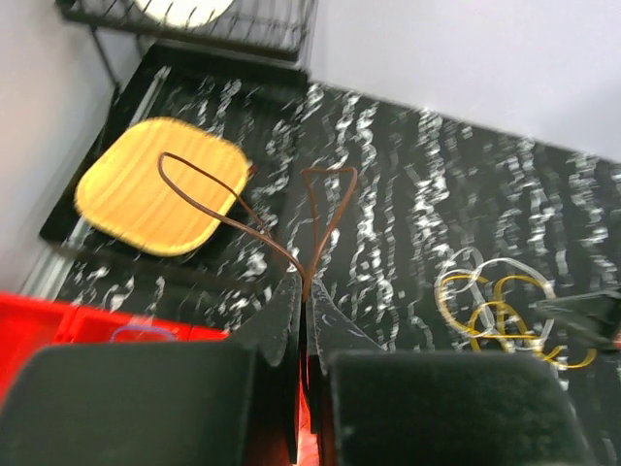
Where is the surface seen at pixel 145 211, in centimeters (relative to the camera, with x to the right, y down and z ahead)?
(-22.7, -3.5, 51.2)

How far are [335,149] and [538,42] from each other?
37.5 cm

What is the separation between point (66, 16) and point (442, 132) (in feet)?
2.055

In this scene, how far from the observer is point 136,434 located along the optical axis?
3.0 cm

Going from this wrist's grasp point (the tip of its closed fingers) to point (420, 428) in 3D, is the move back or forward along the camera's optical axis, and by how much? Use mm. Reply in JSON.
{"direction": "back", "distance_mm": 113}

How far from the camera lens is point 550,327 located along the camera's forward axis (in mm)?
585

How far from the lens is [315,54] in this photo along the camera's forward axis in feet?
2.280

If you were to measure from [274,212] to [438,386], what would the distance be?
56.2 cm

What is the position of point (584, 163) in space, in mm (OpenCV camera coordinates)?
(572, -153, 785)

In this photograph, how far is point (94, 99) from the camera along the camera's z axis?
557mm

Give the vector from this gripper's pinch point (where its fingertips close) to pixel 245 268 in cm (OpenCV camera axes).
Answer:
(-9.2, 2.6, 38.8)

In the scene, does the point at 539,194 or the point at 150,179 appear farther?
the point at 539,194

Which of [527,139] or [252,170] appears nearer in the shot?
[252,170]

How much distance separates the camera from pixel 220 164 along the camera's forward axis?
0.554 meters

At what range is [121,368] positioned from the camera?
0.032 meters

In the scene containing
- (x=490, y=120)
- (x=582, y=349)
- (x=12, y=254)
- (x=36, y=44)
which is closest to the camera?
(x=36, y=44)

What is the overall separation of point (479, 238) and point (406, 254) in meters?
0.146

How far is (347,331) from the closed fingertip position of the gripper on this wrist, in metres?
0.061

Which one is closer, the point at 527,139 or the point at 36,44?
the point at 36,44

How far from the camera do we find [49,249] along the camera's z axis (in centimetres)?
51.0

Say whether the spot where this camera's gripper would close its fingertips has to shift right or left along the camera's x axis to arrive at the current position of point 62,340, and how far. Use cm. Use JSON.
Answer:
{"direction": "left", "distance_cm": 25.2}

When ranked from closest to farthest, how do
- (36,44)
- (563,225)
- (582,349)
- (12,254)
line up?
(36,44) < (12,254) < (582,349) < (563,225)

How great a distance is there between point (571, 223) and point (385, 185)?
1.196ft

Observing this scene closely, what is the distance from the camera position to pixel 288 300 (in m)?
0.112

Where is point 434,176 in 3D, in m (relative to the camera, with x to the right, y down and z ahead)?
(0.223, -0.110, 0.687)

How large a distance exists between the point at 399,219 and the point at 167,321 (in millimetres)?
385

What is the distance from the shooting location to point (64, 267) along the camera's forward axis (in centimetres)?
49.4
